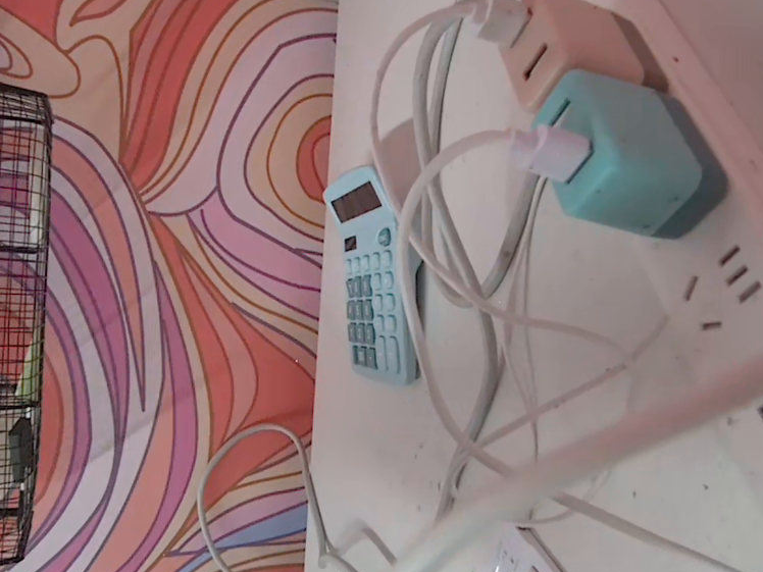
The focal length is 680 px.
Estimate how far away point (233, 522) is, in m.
0.76
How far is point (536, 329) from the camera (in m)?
0.34
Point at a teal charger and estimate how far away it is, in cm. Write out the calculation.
Pixel: (647, 183)
Edges: (612, 226), (648, 88)
Span in pixels = sqrt((648 - 612)^2 + (226 - 88)^2) = 143 px
Physical span: about 4.3 cm
Depth = focal length * physical span / span in pixels = 680 * 4.3 / 143 = 20.4 cm
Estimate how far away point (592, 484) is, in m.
0.29
